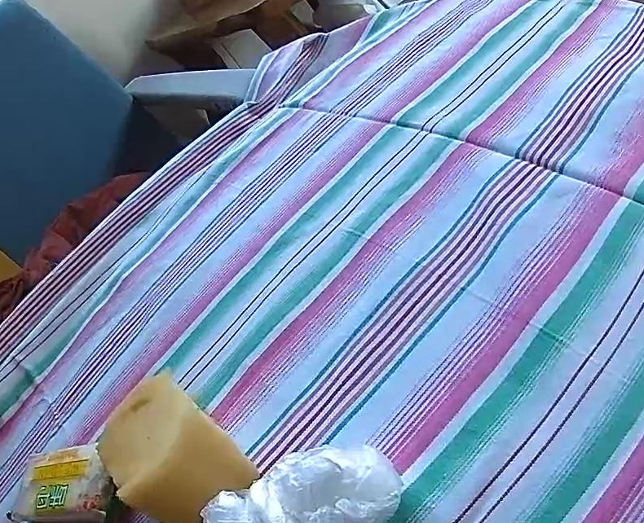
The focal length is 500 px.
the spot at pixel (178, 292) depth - 34.4 cm
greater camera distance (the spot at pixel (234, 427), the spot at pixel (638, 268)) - The spot at pixel (234, 427)
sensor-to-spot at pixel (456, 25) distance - 43.2 cm
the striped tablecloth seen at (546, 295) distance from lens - 21.1 cm
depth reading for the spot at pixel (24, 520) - 24.8 cm
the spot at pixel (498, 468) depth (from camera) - 16.9 cm
